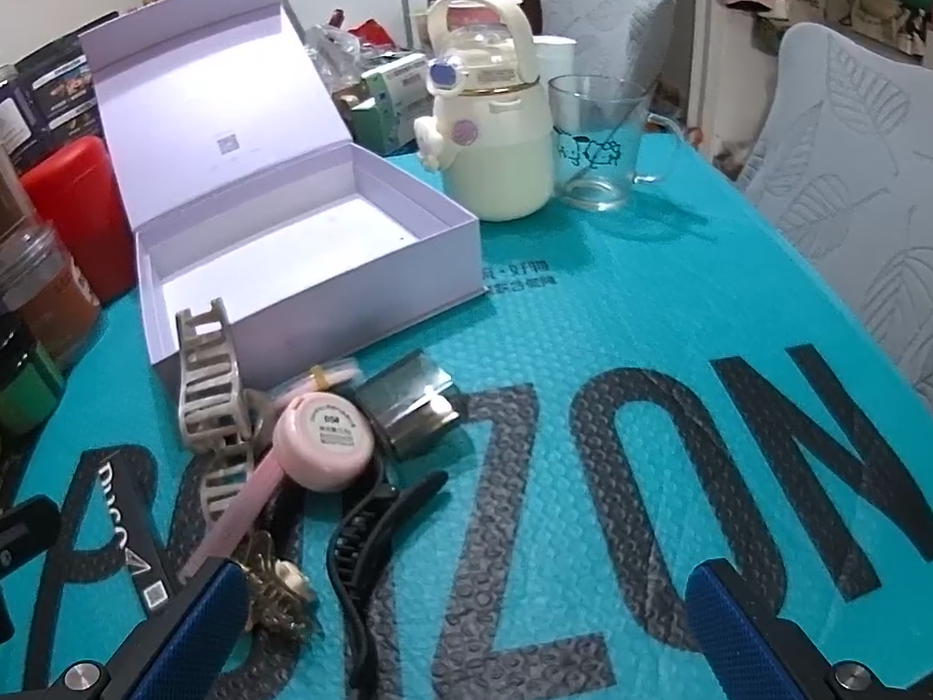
Operator: Which side edge of the frame is the pink round case @ [324, 442] farthest from: right or left?
Robot: right
Operator: Suppose someone at the camera is told the small gold clip @ [276, 593] is rightward of the cream flask. Were they told the truth?
Robot: no
Operator: Scanning the photo from top to bottom, which of the cream flask or the black hair clip @ [367, 550] would you reach last?
Robot: the black hair clip
